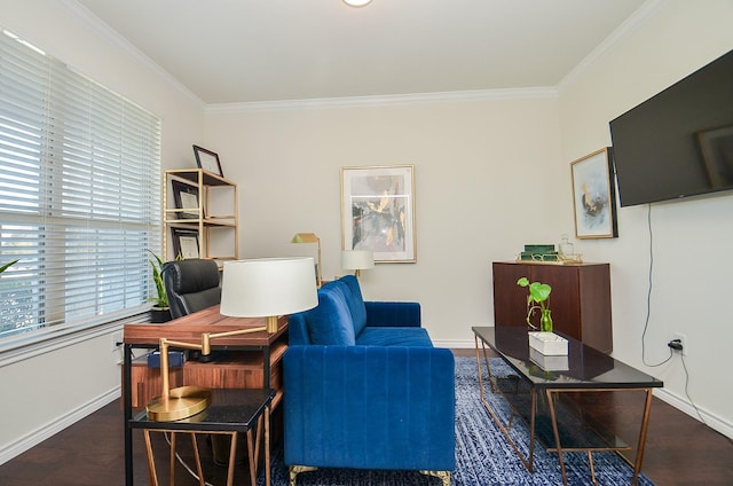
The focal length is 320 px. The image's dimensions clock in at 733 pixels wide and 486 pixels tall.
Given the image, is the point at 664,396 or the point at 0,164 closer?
the point at 0,164

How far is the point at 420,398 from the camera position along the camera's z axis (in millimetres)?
1381

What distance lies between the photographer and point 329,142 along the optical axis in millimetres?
3527

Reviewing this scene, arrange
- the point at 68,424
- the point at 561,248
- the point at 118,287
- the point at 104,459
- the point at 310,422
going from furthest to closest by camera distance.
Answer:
the point at 561,248 > the point at 118,287 > the point at 68,424 > the point at 104,459 > the point at 310,422

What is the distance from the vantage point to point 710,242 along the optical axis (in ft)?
6.04

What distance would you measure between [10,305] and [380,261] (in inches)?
106

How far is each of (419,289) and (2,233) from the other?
3087 millimetres

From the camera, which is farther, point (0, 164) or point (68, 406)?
point (68, 406)

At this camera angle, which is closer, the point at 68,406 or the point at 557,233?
the point at 68,406

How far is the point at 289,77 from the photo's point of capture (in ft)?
9.97

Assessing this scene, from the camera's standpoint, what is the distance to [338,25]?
234 centimetres

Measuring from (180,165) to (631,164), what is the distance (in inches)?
149

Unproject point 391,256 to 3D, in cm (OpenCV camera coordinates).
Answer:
(26, 14, 343)

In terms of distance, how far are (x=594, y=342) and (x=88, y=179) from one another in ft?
12.9

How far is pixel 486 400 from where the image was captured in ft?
7.25

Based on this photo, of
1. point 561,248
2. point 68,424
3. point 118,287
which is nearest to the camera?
point 68,424

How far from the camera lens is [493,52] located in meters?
2.68

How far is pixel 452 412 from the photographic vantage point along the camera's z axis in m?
1.38

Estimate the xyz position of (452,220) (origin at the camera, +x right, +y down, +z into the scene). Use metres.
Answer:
(0.92, -0.24, 3.42)

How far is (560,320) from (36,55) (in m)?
3.98

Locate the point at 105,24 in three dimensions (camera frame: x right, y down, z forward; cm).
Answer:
(-187, -156, 230)

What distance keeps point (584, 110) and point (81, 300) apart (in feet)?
14.1

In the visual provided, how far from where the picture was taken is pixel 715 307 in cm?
184
